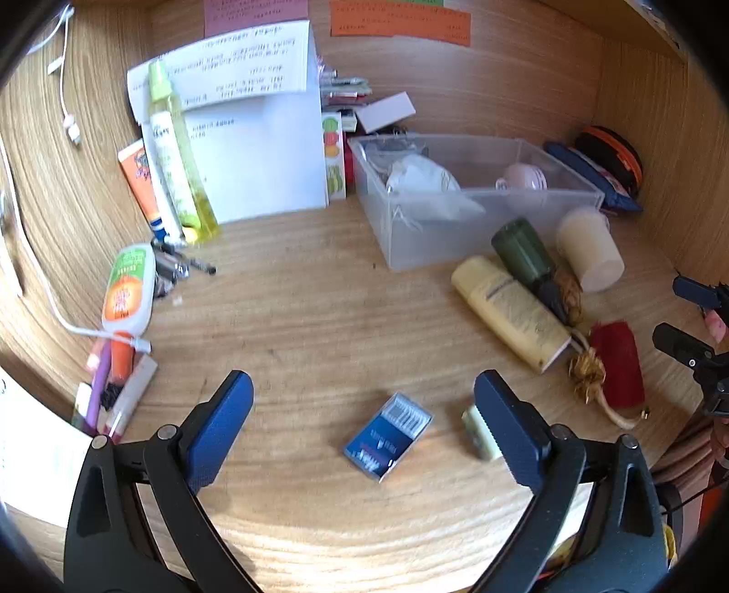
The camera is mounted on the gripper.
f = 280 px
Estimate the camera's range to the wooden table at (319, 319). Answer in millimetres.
205 millimetres
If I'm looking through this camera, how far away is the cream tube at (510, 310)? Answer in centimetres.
17.5 centimetres
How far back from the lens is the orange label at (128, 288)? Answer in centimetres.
18.8 centimetres
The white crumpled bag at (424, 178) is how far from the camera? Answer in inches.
9.9 inches
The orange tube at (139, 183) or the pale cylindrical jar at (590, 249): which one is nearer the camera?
the pale cylindrical jar
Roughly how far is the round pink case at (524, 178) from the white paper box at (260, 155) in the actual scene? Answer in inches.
11.5 inches
